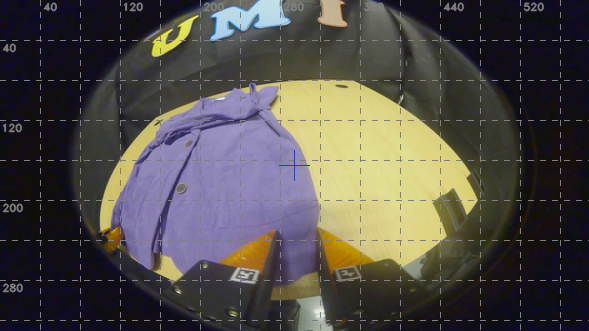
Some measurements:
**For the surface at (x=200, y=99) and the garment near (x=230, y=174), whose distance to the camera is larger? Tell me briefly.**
Farther: the surface at (x=200, y=99)

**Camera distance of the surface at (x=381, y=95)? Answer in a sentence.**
I'd say 432 millimetres.

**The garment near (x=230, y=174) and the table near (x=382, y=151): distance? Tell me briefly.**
~244 millimetres

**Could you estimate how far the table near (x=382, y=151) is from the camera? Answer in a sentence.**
I'd estimate 220 millimetres.

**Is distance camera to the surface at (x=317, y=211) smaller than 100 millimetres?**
No

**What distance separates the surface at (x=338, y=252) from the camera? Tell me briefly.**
Close to 91 millimetres.

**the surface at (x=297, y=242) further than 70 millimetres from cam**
Yes

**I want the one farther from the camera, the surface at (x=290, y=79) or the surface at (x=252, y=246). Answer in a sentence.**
That's the surface at (x=290, y=79).

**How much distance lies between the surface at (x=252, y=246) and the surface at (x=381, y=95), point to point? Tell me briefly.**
Close to 630 millimetres.

